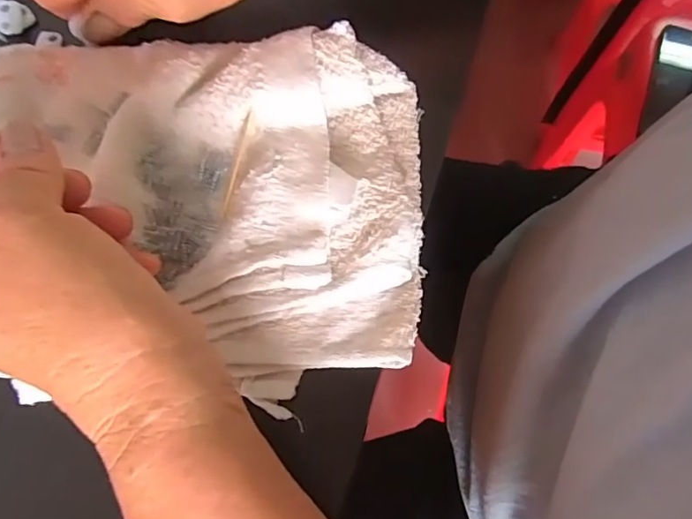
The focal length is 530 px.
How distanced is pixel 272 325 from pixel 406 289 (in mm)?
64

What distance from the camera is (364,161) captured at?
0.266 metres

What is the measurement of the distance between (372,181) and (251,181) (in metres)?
0.057

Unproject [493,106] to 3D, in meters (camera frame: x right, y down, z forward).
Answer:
(0.338, -0.343, 1.207)

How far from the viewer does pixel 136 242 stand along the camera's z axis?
253 mm

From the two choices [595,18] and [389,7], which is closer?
[389,7]

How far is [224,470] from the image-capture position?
0.167 metres

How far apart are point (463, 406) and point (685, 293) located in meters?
0.201

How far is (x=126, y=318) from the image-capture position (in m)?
0.171

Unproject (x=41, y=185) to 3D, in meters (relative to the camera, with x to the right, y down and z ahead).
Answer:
(-0.104, -0.024, 0.197)

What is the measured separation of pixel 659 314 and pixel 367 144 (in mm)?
156

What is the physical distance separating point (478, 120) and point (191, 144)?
105.6 centimetres

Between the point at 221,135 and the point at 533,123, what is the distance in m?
1.095

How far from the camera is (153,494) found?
0.527ft

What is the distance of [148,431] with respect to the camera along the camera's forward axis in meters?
0.164

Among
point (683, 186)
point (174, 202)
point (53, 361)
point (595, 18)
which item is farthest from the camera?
point (595, 18)

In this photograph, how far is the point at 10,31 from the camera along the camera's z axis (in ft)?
1.060

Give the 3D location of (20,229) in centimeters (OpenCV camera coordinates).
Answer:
(-9.6, -0.8, 17.0)

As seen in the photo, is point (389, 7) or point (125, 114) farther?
point (389, 7)

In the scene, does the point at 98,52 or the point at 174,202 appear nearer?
the point at 174,202

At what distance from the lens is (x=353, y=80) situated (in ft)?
0.903

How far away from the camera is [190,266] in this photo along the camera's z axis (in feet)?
0.814

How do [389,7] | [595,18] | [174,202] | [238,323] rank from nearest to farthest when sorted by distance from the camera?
1. [238,323]
2. [174,202]
3. [389,7]
4. [595,18]
